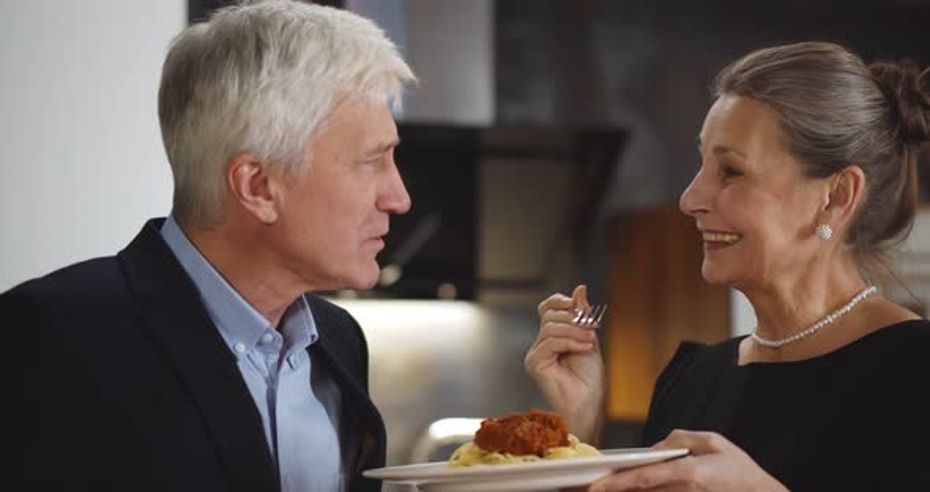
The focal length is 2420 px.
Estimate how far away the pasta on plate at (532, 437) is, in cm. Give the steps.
Endpoints: (448, 462), (597, 449)
True size ≈ 11.4 cm
Size in pixels = sqrt((597 - 448)^2 + (462 - 449)^2) = 150 px
Depth = focal length * true size / size in pixels = 2420 * 11.4 / 150 = 183.9 cm
